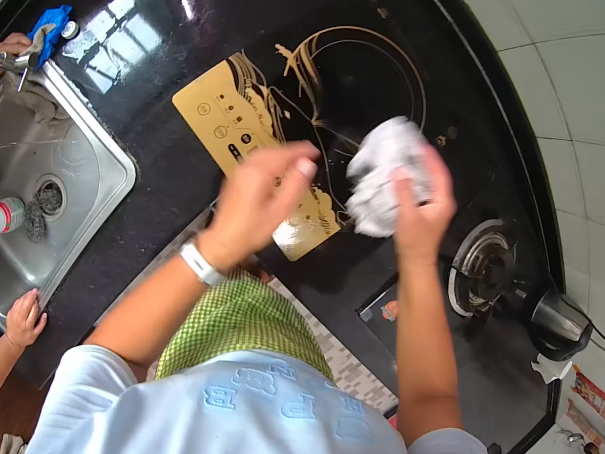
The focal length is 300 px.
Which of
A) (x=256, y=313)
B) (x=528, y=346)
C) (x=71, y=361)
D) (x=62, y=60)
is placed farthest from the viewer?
(x=528, y=346)

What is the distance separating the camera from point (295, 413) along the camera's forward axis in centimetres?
22.1

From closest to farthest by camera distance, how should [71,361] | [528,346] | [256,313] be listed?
[71,361] < [256,313] < [528,346]

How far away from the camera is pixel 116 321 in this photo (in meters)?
0.262

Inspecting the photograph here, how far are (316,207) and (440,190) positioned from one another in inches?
6.87

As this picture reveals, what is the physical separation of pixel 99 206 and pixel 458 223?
0.640m

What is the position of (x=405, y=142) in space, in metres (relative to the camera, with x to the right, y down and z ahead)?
(0.116, -0.095, 0.313)

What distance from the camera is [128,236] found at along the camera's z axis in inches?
16.33

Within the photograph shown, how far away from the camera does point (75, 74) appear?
0.324 meters

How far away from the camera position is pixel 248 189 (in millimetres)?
277

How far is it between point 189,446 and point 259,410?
71 mm

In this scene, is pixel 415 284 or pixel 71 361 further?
pixel 415 284

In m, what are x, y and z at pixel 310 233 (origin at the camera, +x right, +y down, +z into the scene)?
(0.012, 0.009, 0.422)

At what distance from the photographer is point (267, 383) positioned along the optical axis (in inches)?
9.78

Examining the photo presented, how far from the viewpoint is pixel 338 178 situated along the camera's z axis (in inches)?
16.43

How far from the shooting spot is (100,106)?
1.165 feet

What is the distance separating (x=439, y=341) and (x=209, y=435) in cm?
27.1

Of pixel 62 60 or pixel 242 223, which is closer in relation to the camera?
pixel 242 223

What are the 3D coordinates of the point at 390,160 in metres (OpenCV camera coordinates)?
(0.098, -0.073, 0.318)

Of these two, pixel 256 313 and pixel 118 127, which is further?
pixel 256 313

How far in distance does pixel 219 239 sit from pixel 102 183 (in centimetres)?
26.1

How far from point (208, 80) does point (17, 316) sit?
0.542 meters

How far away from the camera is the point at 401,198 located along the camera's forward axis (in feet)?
1.010
